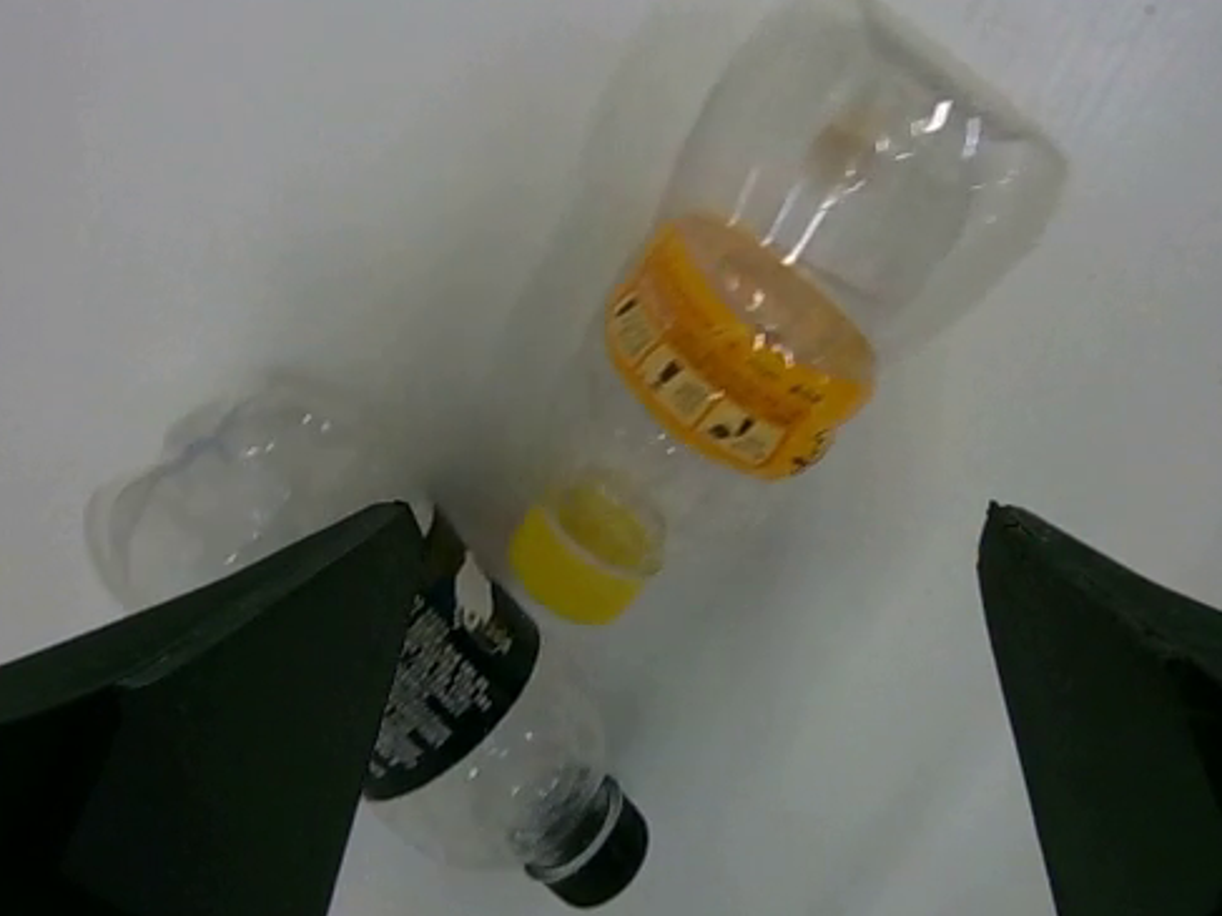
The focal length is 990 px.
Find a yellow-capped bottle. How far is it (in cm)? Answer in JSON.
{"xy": [856, 189], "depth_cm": 22.8}
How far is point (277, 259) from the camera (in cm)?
22.1
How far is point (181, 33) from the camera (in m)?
0.202
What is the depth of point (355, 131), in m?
0.212
